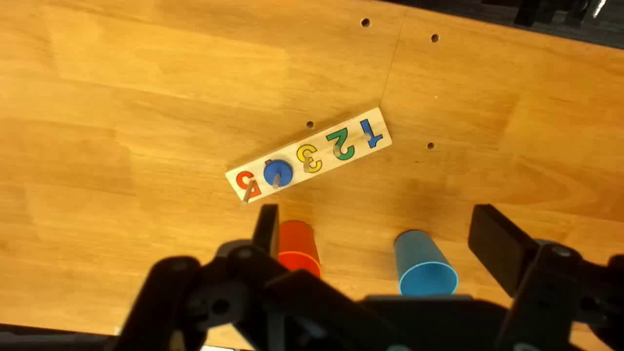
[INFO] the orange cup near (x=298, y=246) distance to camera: 46.0 cm
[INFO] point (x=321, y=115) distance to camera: 45.1 cm
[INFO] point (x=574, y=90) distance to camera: 43.3 cm
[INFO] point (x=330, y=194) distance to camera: 50.3 cm
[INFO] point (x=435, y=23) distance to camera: 40.1 cm
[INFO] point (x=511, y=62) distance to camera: 41.9 cm
